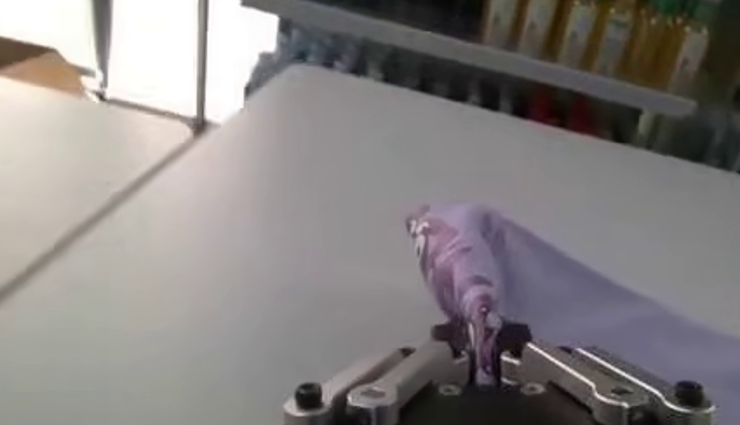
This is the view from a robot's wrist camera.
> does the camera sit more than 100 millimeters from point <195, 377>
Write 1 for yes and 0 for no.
1
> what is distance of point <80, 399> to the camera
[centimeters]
I'd estimate 24 centimeters.
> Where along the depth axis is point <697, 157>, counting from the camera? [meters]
It's roughly 1.00 meters from the lens.
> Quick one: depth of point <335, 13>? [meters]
1.07 meters from the camera.
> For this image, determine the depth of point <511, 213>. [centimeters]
The depth is 42 centimeters.
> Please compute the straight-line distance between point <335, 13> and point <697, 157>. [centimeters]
Somewhere around 73 centimeters.
